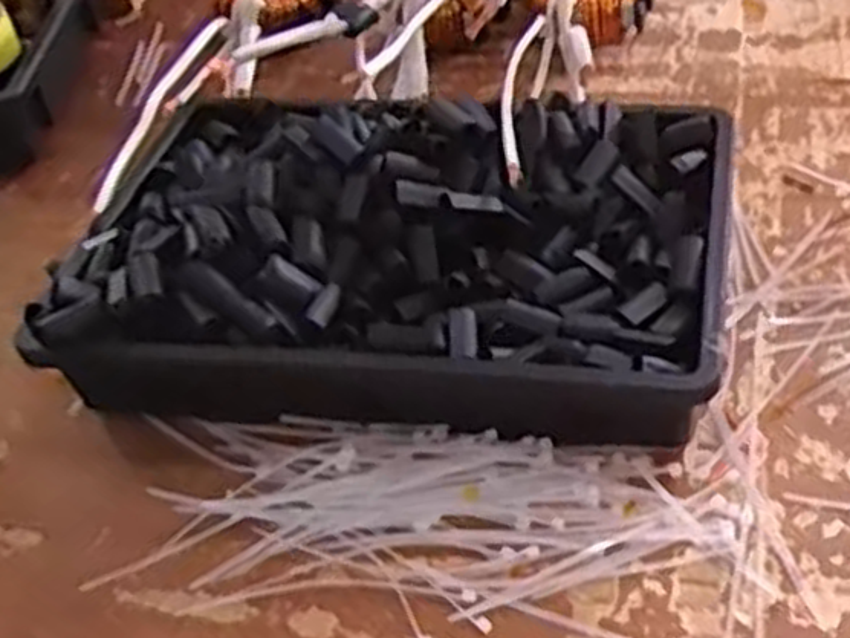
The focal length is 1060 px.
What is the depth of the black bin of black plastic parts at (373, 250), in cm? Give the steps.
Edge pixels: (24, 310), (722, 358)
True size ≈ 40.3 cm
Apparent size = √((722 − 24)² + (358 − 310)²) = 700 px
Depth = focal length × true size / apparent size = 1060 × 40.3 / 700 = 61.0 cm
